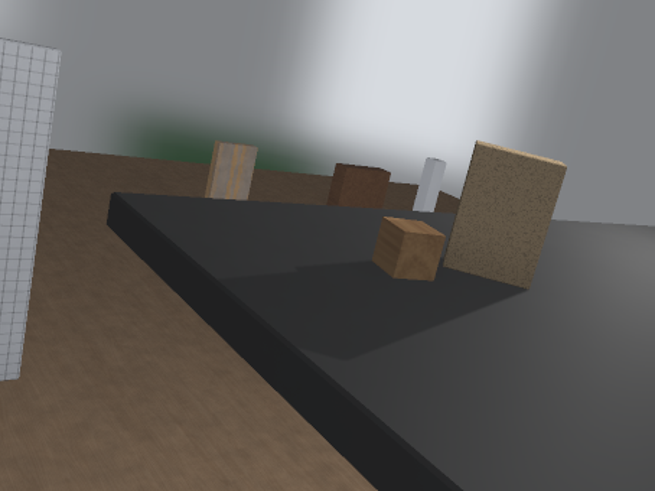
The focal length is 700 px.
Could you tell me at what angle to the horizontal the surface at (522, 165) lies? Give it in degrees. About 89°.
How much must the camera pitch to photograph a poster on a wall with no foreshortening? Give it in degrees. About 16°.
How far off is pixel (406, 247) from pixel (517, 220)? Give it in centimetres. About 11 centimetres.
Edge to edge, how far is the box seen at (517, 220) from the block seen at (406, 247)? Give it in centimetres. About 3 centimetres.
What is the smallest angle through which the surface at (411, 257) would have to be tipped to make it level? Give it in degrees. About 90°.
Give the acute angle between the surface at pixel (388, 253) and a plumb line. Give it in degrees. About 0°.
